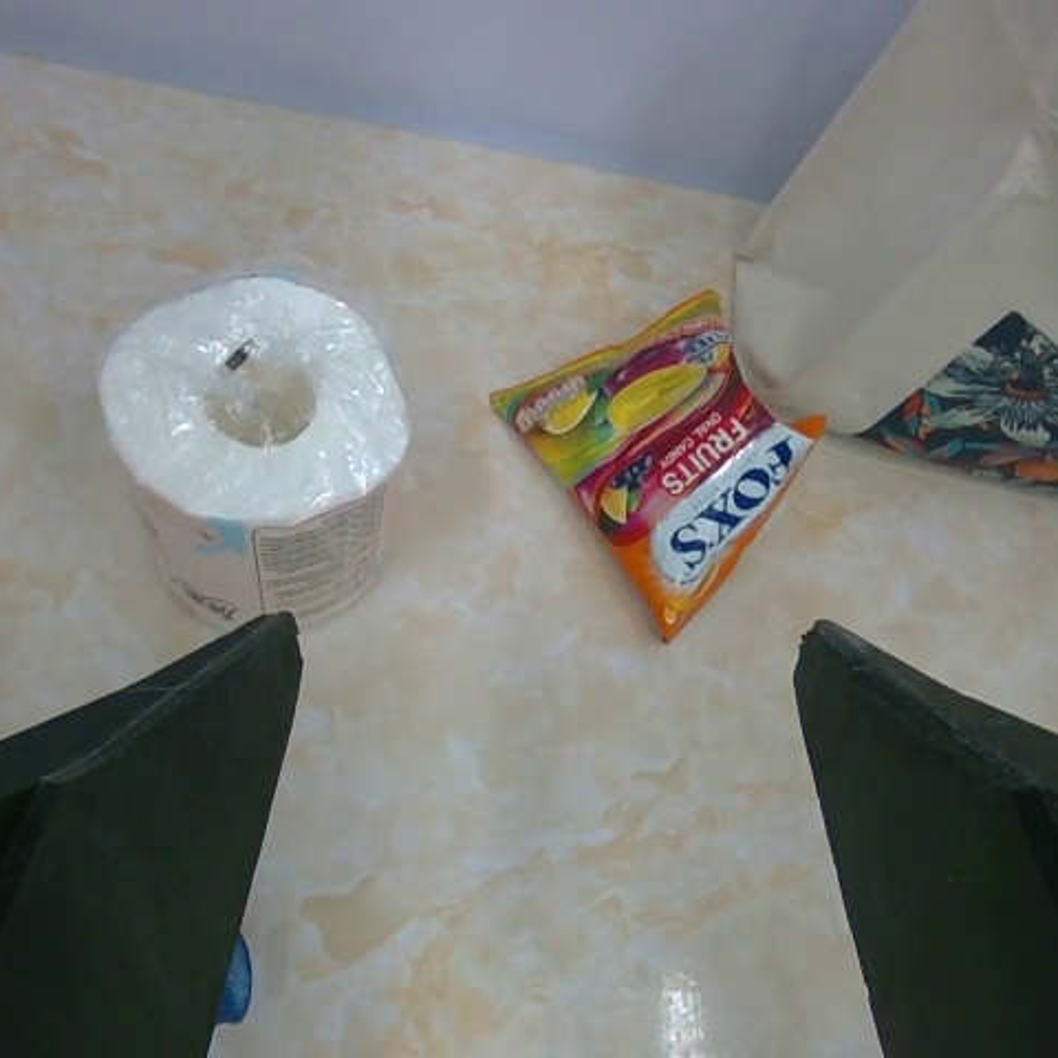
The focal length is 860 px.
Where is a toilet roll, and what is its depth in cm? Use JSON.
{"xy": [252, 395], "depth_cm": 30.3}
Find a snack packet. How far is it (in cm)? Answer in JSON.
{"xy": [649, 428], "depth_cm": 41.6}
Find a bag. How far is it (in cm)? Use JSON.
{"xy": [981, 281], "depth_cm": 37.0}
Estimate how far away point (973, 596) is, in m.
0.48
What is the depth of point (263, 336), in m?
0.31
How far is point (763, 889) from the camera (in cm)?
38.0
